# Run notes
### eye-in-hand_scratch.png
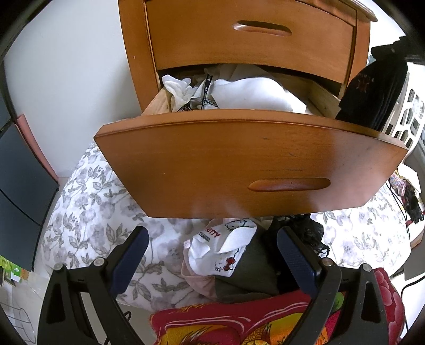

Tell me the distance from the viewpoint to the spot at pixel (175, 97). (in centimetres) 23.6 cm.
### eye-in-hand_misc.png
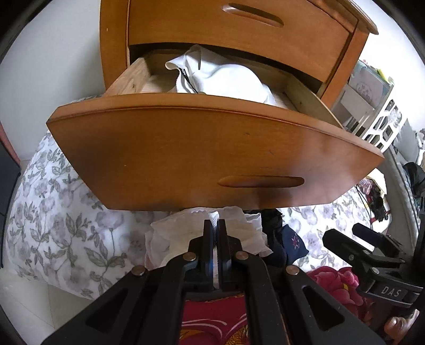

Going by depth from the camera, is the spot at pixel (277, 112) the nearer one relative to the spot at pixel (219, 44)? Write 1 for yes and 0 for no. 1
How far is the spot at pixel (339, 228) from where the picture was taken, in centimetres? 36.7 cm.
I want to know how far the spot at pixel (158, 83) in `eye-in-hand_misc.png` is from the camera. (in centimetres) 27.0 cm.
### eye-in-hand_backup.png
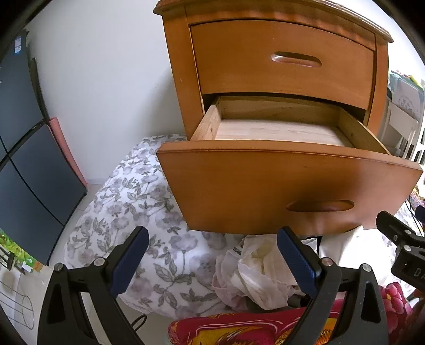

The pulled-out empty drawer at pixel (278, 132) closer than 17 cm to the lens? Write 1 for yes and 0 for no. 0
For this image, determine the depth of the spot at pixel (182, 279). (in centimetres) 29.4 cm.
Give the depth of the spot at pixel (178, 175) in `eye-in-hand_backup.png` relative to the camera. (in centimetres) 16.6 cm.
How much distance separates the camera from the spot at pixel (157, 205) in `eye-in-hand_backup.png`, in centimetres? 45.4 cm.
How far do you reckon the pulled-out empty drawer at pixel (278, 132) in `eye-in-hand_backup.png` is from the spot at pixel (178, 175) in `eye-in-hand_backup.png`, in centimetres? 26.2 cm.
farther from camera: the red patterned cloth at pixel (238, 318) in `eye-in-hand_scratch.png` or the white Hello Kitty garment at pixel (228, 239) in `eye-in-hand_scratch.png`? The white Hello Kitty garment.
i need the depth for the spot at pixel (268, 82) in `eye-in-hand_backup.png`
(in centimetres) 24.6 cm.
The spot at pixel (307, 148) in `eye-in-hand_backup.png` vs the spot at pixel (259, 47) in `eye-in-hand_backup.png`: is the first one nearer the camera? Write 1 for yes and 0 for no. 1
